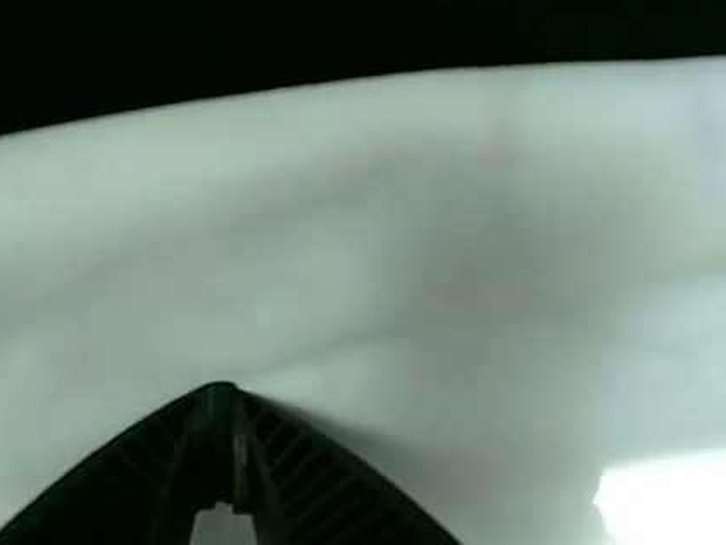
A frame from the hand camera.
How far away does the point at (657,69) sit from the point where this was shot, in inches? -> 5 in
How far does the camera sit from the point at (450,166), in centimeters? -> 14 cm
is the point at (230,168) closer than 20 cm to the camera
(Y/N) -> Y
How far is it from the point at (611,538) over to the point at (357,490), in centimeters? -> 7 cm
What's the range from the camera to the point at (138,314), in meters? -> 0.14 m
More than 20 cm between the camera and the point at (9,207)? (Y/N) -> N
